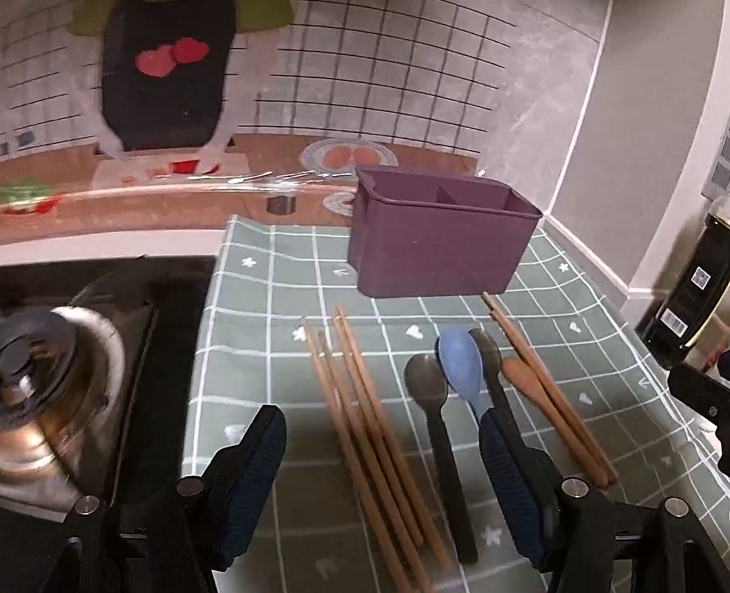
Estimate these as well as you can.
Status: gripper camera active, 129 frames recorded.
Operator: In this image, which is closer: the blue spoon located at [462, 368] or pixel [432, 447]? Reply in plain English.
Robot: That would be pixel [432, 447].
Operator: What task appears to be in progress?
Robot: Sorting utensils into a holder
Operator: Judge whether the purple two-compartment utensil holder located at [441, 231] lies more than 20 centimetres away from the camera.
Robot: Yes
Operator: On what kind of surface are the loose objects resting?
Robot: They are resting on a green cloth with a white checked pattern.
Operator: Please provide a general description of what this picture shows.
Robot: The picture shows wooden chopsticks and several spoons laid out on a green checked cloth in front of a purple container, with a gas burner to the left and black gripper fingers in the foreground.
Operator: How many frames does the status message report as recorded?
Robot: The status message reports 129 frames recorded.
